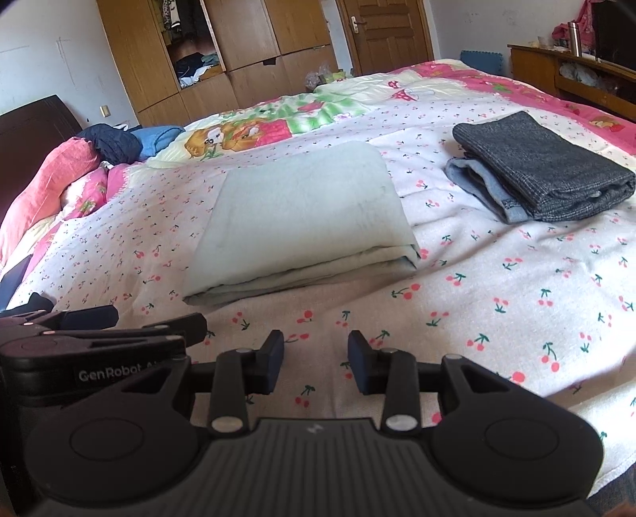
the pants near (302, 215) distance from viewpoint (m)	0.26
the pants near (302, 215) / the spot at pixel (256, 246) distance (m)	0.05
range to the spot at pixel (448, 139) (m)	0.40
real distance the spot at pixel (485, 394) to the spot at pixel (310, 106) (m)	0.93
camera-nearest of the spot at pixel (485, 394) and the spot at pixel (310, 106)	spot at pixel (485, 394)
